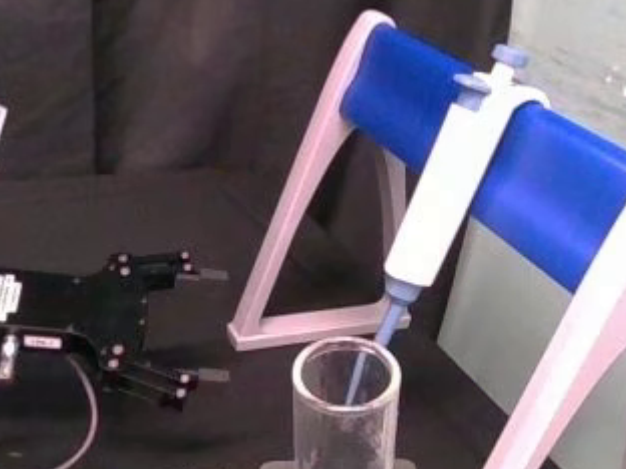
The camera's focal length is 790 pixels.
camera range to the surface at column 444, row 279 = 111.4 cm
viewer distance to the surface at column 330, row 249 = 81.2 cm
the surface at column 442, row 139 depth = 42.6 cm
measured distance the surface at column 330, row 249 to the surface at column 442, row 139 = 39.6 cm
